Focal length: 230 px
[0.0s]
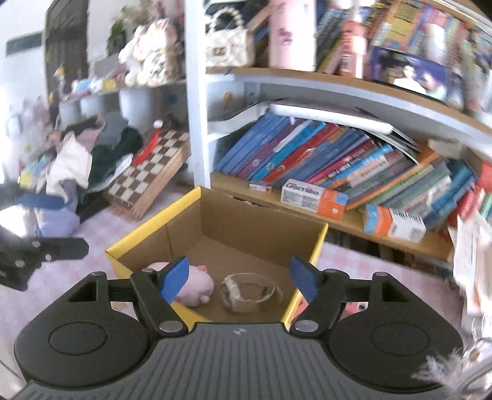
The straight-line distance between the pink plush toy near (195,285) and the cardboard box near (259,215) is 0.150 m.
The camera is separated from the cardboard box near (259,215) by 0.376 m.
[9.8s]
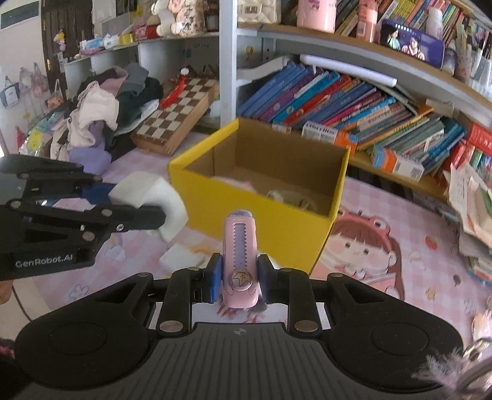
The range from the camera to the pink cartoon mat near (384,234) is 0.380 m.
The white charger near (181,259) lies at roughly 0.308 m from the camera.
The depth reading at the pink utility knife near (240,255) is 0.145 m.
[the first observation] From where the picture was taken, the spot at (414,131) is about 0.440 m away.
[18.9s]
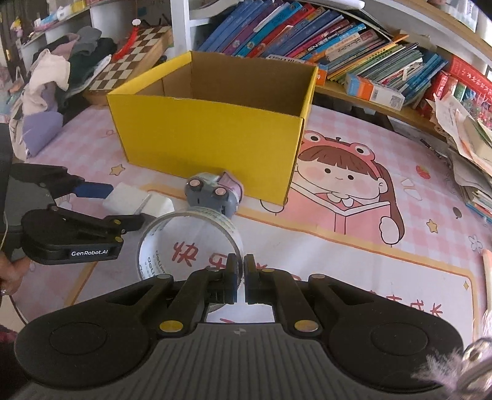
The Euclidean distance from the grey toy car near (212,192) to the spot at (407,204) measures 0.287 m.
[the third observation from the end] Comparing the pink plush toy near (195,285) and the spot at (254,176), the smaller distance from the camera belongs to the pink plush toy near (195,285).
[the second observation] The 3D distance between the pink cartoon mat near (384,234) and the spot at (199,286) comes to 0.416 m.
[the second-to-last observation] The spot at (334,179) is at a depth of 0.425 m.
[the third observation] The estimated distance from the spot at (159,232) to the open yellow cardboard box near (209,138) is 0.122 m.
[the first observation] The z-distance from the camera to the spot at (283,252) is 0.384 m.
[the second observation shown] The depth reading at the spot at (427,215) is 0.423 m.
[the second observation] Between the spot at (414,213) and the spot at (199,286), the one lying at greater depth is the spot at (414,213).
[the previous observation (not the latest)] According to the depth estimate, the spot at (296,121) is 0.575 m from the camera.
